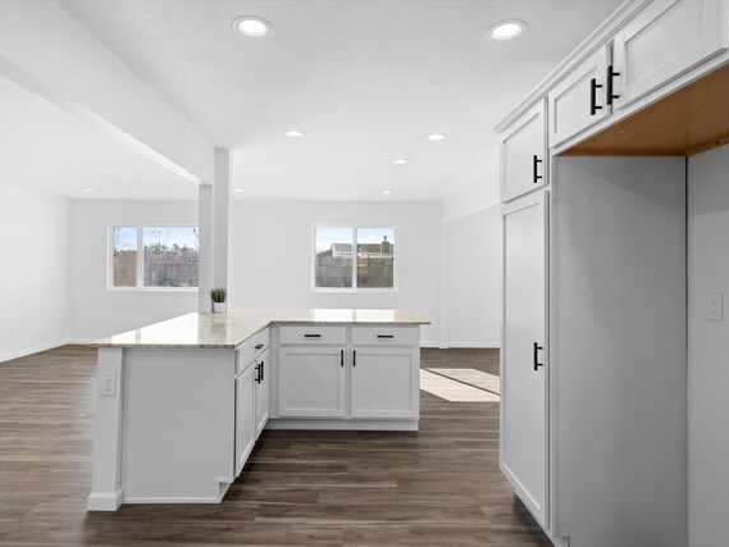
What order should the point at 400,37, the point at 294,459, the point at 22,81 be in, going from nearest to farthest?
the point at 22,81 → the point at 400,37 → the point at 294,459

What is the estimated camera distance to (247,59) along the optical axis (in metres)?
2.62

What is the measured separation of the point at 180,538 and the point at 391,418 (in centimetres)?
189

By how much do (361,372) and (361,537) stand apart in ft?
5.10

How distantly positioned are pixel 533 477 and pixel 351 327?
1788 millimetres

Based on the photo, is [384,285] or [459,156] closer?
[459,156]

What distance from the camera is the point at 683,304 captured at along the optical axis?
2.11 meters

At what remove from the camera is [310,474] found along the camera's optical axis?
290cm

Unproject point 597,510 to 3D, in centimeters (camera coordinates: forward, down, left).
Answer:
(211, 106, -104)

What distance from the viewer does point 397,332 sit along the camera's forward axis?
3.73 m

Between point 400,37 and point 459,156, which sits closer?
point 400,37

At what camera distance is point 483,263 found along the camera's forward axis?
8.10m

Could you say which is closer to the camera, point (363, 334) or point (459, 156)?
point (363, 334)

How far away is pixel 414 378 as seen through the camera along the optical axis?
3.72 metres

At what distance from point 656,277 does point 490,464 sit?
169cm

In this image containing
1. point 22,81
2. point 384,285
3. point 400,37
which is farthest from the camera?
point 384,285

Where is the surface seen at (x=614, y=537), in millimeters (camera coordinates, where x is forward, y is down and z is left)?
(2127, 1191, -1125)

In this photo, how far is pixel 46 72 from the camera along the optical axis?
1.98m

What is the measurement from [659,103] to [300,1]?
4.96ft

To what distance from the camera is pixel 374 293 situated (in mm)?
7977

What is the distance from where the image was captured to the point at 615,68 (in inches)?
65.9

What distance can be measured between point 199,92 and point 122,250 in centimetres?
572

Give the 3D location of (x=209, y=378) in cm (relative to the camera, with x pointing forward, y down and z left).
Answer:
(253, 58, 86)
